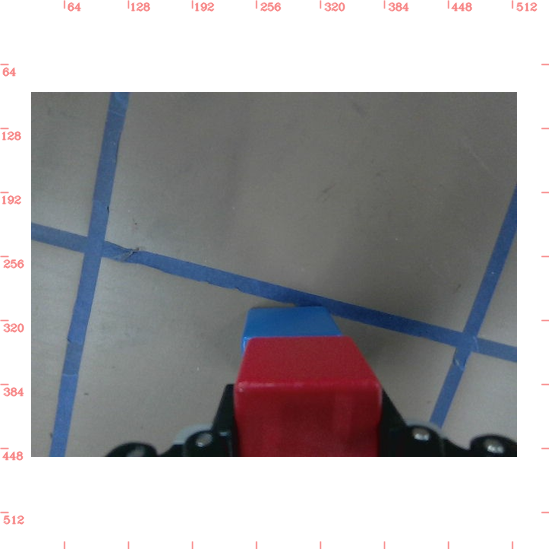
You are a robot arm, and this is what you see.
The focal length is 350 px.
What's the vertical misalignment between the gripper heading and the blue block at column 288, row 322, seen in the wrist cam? Up 28 mm
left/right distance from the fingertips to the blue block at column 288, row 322 Left 5 mm
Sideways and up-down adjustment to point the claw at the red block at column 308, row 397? Right 0 mm / up 18 mm
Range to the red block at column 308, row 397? 126 mm
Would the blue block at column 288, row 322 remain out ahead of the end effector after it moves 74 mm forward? No
